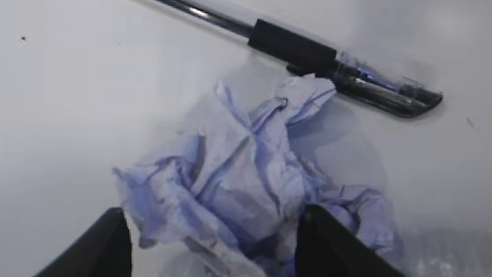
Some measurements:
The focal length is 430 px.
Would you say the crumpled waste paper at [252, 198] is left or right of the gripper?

right

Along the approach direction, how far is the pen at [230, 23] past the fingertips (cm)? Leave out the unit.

6

